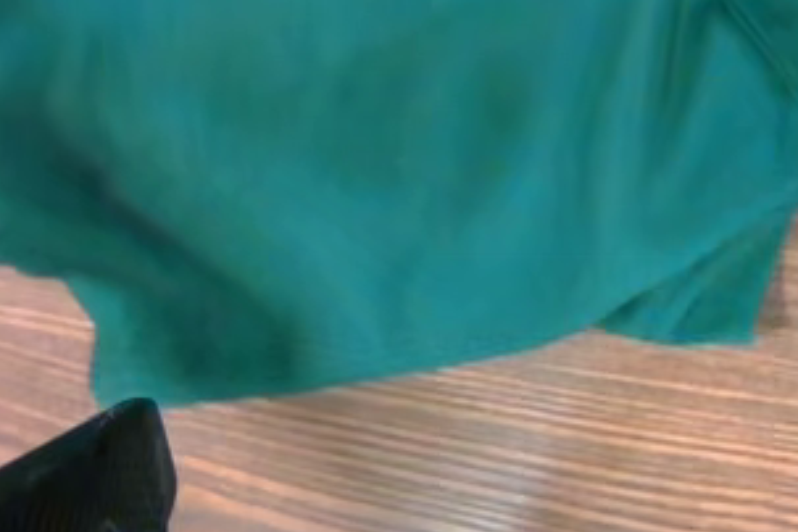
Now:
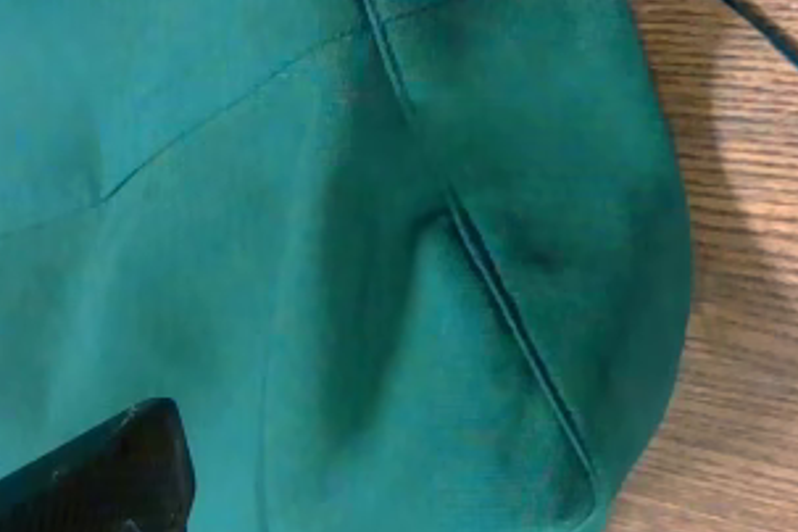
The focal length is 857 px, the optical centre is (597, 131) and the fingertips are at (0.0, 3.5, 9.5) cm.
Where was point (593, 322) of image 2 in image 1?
out of view
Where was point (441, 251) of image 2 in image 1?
[727, 19]
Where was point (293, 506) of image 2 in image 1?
[628, 198]
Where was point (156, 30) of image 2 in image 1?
out of view
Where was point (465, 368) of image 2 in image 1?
[747, 89]
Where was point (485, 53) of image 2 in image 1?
out of view
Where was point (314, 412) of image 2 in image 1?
[645, 128]
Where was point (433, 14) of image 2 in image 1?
out of view
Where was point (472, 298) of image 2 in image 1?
[750, 46]
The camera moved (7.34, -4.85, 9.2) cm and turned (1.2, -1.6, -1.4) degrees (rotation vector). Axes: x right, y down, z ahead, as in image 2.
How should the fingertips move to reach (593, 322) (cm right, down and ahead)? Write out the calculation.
Match in image 1: out of view, so can't triangulate
Estimated depth ~ 15.5 cm
Right of the camera = (x - centre x) * depth / focal length = (593 - 597) * 15.5 / 857 = -0.1 cm
Down from the camera = (y - centre y) * depth / focal length = (322 - 131) * 15.5 / 857 = 3.5 cm
From the fingertips = (right, down, depth) - fingertips = (-0.1, 3.5, 15.5) - (0.0, 3.5, 9.5) = (-0.1, 0.0, 6.0) cm
Between the fingers? no
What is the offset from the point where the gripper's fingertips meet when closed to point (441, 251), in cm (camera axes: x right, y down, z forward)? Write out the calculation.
Match in image 1: (727, 19)
Lens distortion: small
With the camera's turn undone = (727, 19) rotated by (-1.2, 1.6, 1.4) degrees = (754, 40)
Shift in x = 754 - 441 = 313 px
Pixels from centre = 754 - 597 = 157 px
Depth = (focal length * move right - pixels from centre * move ahead) / shift = (857 * 7.34 - 157 * 9.2) / 313 = (6290.38 - 1444.4) / 313 = 4845.98 / 313 = 15.5 cm
Right of the camera = (x - centre x) * depth / focal length = (441 - 597) * 15.5 / 857 = -2.8 cm
Down from the camera = (y - centre y) * depth / focal length = (251 - 131) * 15.5 / 857 = 2.2 cm
From the fingertips = (right, down, depth) - fingertips = (-2.8, 2.2, 15.5) - (0.0, 3.5, 9.5) = (-2.8, -1.3, 6.0) cm
Between the fingers? no
